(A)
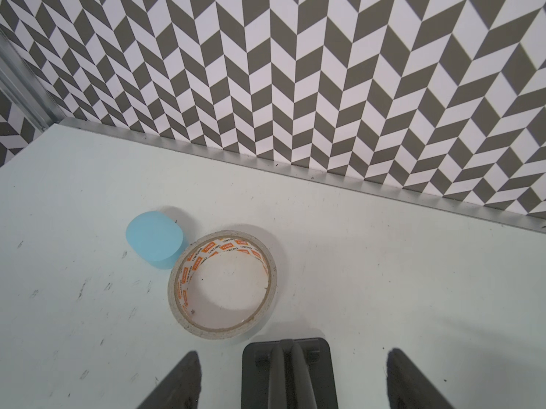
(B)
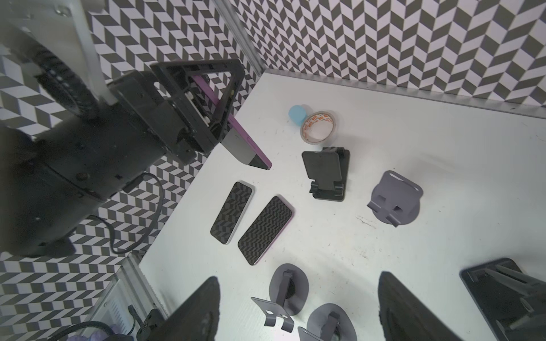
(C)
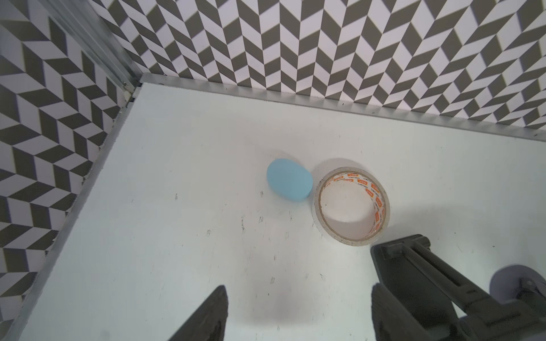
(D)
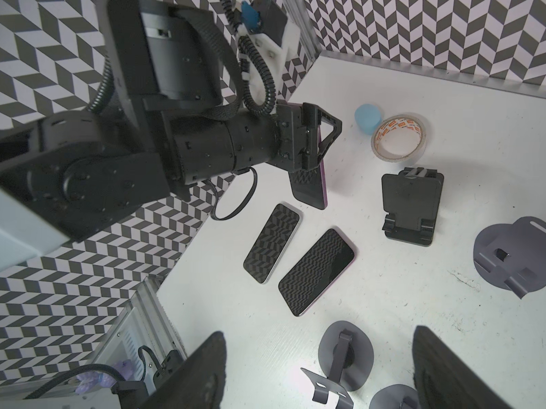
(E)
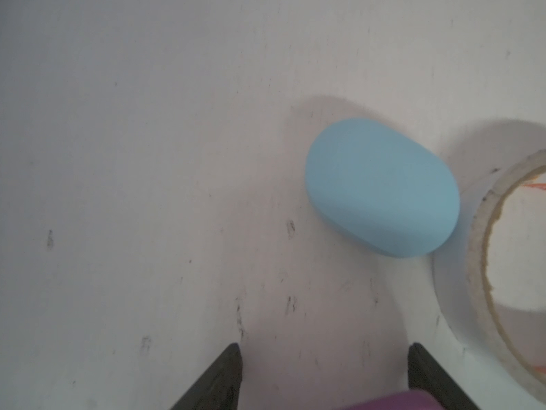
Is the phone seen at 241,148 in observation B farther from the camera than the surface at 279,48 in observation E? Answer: Yes
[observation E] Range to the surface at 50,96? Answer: 5.5 inches
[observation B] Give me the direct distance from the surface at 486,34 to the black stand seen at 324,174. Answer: 12.7 inches
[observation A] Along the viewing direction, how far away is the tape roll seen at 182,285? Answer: 8.8 inches
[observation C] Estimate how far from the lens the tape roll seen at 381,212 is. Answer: 9.4 inches
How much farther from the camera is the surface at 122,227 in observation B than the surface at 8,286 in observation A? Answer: 12.5 inches
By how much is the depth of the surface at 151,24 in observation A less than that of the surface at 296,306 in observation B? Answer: 3.4 inches
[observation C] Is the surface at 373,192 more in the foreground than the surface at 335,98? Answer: Yes
